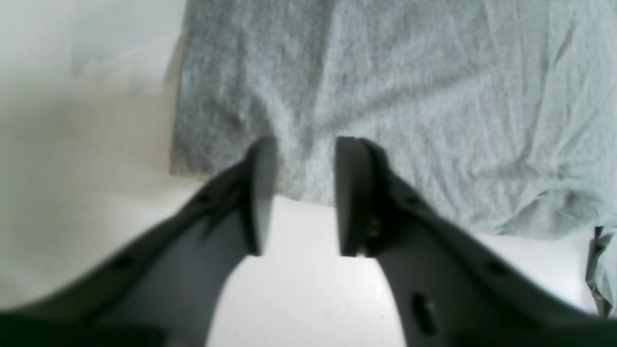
The camera sees pixel (330,308) at a depth of 15 cm.
Pixel (293,91) is at a depth of 15 cm.
Pixel (374,233) appears at a camera distance of 9 cm.
